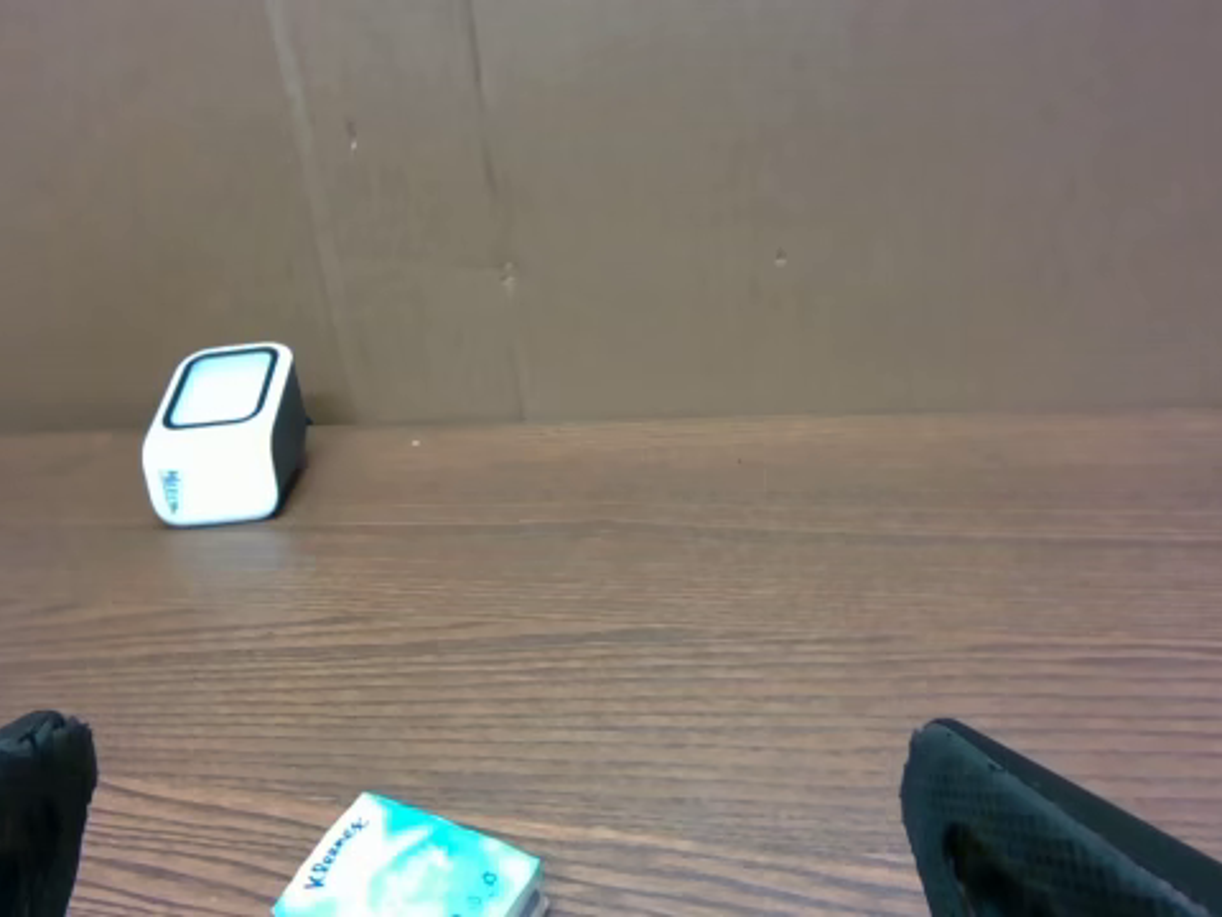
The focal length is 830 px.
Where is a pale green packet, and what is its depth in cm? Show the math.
Position in the image: (403, 864)
Edges: (311, 854), (528, 854)
Apparent size = 528 − 311 = 217 px
Actual size ≈ 7.3 cm
Distance from the camera = focal length × actual size / apparent size = 830 × 7.3 / 217 = 27.9 cm
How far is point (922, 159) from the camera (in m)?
0.509
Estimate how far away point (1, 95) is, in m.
0.651
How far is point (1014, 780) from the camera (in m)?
0.076
